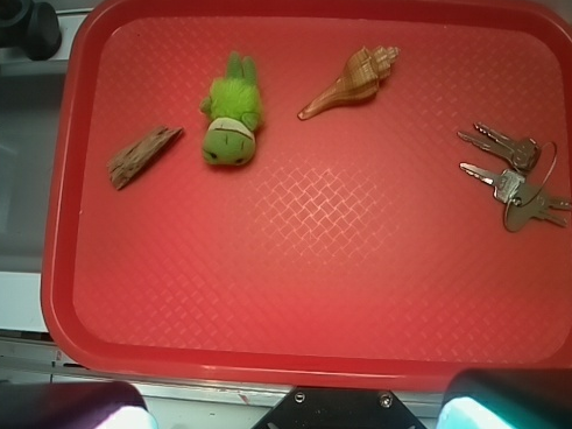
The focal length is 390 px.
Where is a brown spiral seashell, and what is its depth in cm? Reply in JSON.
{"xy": [351, 82], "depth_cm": 27.7}
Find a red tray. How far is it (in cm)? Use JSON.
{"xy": [313, 318], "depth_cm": 28.1}
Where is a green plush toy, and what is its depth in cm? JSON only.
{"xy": [231, 124], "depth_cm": 27.0}
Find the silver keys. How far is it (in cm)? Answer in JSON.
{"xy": [515, 180], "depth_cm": 28.1}
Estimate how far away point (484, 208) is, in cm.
28.3
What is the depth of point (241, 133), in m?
0.271
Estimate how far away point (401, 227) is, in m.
0.284
